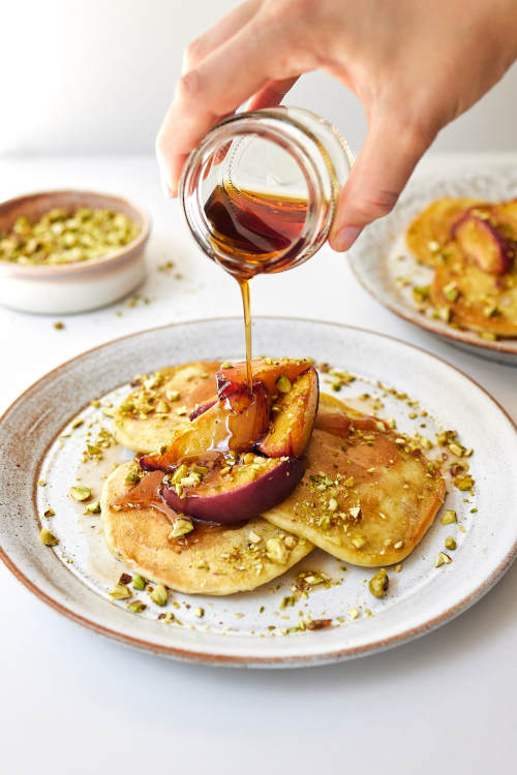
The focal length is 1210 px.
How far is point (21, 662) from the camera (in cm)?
48.6
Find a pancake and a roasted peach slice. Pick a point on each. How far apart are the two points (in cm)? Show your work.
Pancake: at (198, 548), depth: about 50.8 cm
Roasted peach slice: at (234, 489), depth: about 50.5 cm
Gap in the image plane: about 2.9 cm
Depth gap = 50.8 - 50.5 = 0.3 cm
Total distance = sqrt(gap in the image plane^2 + depth gap^2) = sqrt(2.9^2 + 0.3^2) = 2.9 cm
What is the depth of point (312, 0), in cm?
47.7
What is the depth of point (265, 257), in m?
0.513
